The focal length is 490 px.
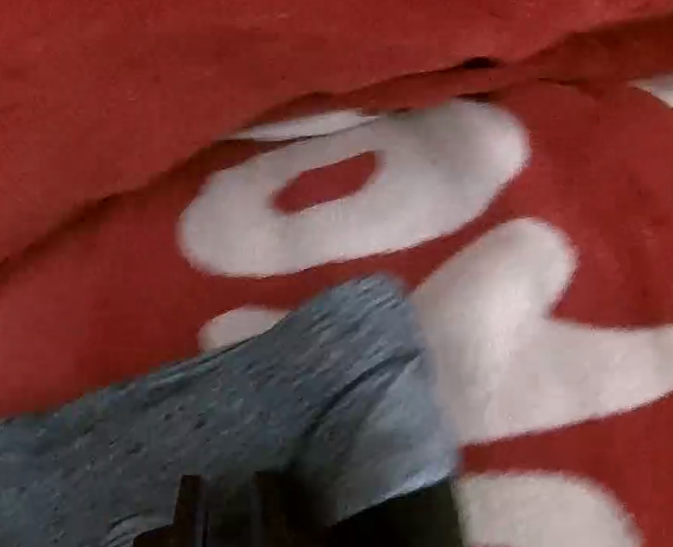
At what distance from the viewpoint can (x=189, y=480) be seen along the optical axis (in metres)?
0.105

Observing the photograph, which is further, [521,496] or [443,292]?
[443,292]

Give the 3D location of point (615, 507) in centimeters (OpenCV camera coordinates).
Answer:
(8.0, 5.6, 10.5)

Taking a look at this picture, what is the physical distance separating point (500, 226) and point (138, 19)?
0.114 m

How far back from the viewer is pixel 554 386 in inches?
4.83

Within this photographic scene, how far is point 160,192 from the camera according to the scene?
19.9 cm

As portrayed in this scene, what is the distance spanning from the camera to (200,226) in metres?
0.186

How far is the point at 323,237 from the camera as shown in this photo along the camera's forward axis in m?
0.164

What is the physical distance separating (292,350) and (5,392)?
164mm

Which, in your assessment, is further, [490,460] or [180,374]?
[180,374]

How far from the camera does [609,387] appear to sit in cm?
11.8

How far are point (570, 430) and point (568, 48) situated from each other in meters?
0.119

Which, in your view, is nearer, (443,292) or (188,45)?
(188,45)

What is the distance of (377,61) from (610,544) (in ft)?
0.484

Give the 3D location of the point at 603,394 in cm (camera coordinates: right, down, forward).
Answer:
(7.6, 2.8, 11.8)

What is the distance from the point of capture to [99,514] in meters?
0.122

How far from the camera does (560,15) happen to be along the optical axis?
0.118 metres

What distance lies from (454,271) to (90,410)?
12.7 cm

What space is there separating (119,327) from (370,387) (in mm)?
114

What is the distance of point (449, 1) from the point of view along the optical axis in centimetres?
11.2

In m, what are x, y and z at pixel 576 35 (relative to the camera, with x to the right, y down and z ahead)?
(0.084, -0.082, 0.136)
